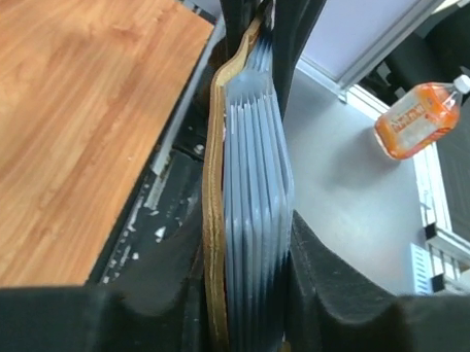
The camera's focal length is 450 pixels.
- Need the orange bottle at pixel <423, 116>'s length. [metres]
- 0.203 m
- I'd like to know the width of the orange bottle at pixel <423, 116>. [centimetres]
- 10.2 cm
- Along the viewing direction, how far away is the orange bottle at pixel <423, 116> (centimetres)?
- 82.5 cm
